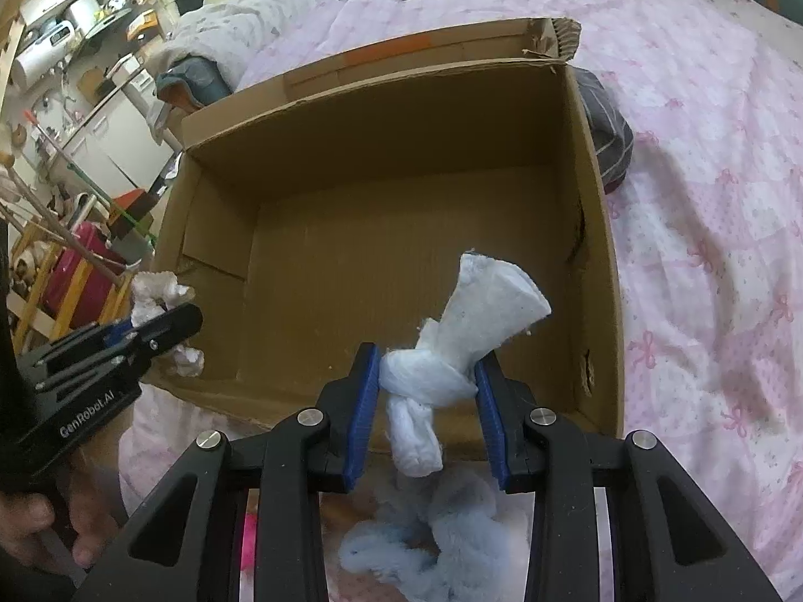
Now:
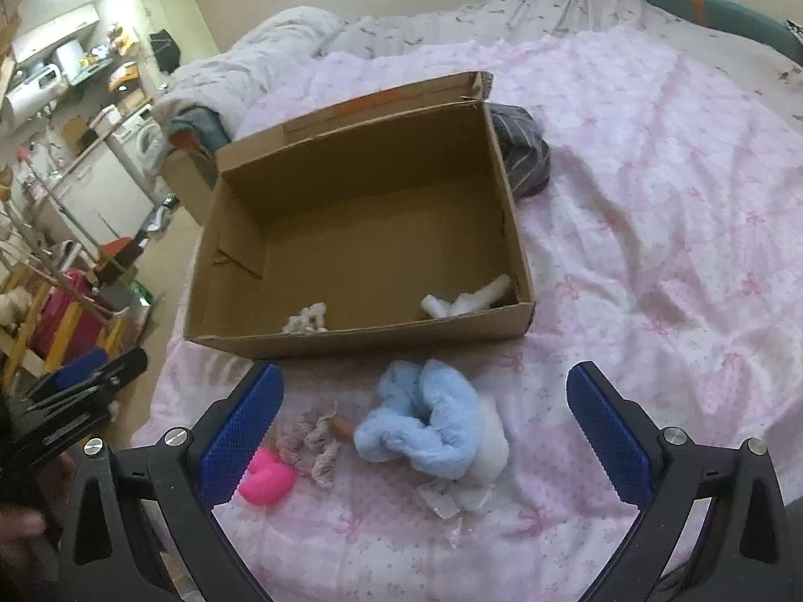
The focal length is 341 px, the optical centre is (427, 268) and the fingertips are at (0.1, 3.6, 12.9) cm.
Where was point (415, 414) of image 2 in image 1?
[419, 540]
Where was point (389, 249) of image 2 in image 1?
[411, 259]
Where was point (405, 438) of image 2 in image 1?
[402, 580]
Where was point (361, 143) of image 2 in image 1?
[378, 108]
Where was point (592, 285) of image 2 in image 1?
[673, 348]
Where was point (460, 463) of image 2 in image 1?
out of view
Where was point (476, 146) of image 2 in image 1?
[543, 126]
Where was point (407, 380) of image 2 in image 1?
[412, 489]
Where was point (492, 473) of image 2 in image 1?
out of view
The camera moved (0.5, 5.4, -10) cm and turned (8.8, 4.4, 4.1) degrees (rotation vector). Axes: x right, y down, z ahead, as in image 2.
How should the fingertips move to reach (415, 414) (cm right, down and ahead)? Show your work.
Match in image 1: (419, 540)
Lens distortion: too large to triangulate
Depth by eye ≈ 20.8 cm
Right of the camera ≈ -0.8 cm
Down from the camera ≈ 9.6 cm
From the fingertips = (right, down, depth) - fingertips = (-0.8, 9.6, 20.8) - (0.1, 3.6, 12.9) = (-0.9, 6.0, 7.9) cm
Would closing now pinch that exact spot? no
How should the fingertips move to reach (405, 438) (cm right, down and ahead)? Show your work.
Match in image 1: (402, 580)
Lens distortion: too large to triangulate
Depth by eye ≈ 17.9 cm
Right of the camera ≈ -1.2 cm
Down from the camera ≈ 9.8 cm
From the fingertips = (right, down, depth) - fingertips = (-1.2, 9.8, 17.9) - (0.1, 3.6, 12.9) = (-1.3, 6.2, 5.0) cm
Would closing now pinch that exact spot? no
